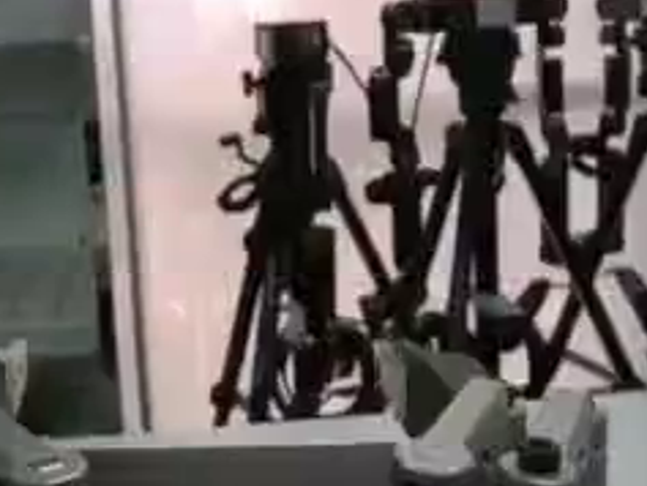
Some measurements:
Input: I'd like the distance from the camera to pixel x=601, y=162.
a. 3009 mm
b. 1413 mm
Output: b.
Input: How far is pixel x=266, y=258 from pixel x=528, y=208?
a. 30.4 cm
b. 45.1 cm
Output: b.
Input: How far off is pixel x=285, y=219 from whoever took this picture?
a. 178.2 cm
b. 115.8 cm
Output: b.
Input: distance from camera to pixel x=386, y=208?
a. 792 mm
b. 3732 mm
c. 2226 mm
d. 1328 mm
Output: d.
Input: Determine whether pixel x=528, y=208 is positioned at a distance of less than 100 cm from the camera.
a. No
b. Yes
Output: a.
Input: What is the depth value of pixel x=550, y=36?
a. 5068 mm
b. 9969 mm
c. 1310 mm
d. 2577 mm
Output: c.
